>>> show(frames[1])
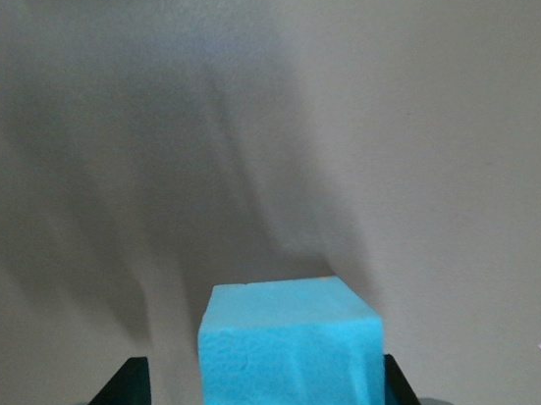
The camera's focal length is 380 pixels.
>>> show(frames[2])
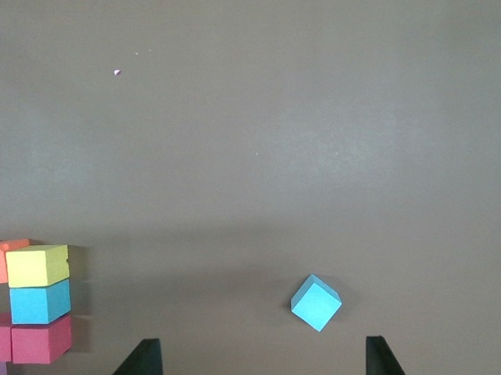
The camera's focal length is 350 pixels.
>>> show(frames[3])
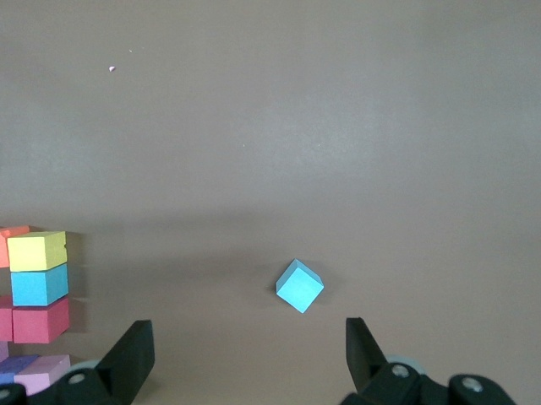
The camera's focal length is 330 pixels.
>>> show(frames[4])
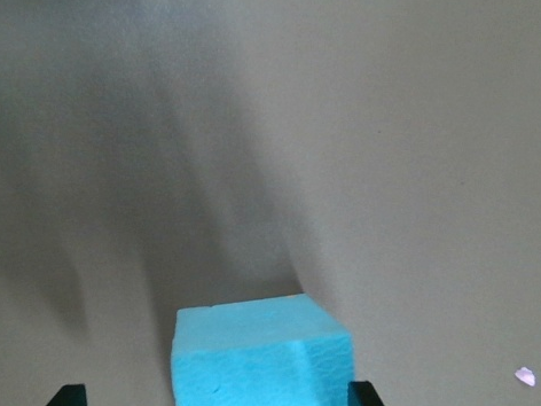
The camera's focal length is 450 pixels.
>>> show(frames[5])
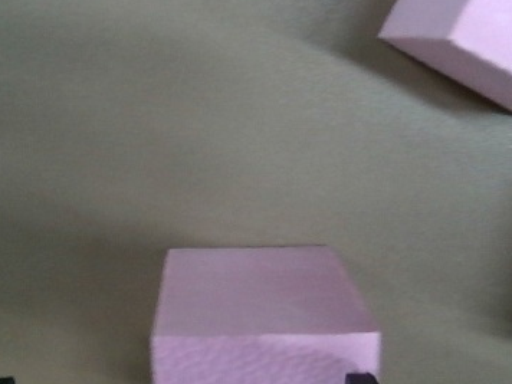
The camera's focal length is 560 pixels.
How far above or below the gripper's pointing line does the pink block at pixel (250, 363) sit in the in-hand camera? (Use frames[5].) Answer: up by 0.7 in
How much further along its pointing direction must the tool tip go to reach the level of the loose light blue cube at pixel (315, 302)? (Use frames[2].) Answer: ~15.1 in
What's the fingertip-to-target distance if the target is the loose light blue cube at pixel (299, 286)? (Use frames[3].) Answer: ~16.1 in
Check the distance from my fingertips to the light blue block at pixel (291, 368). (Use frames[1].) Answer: ~2.1 in
